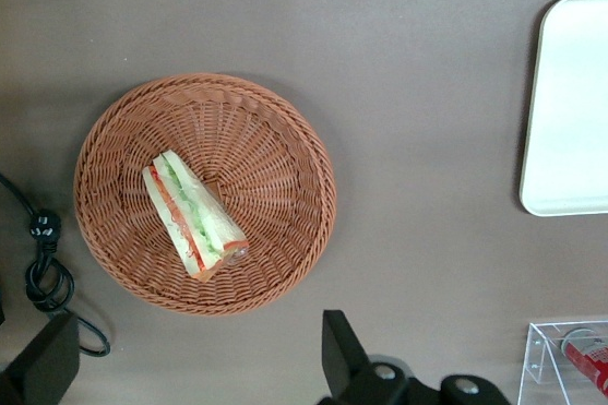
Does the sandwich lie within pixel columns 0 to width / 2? yes
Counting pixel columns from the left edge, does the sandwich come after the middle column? no
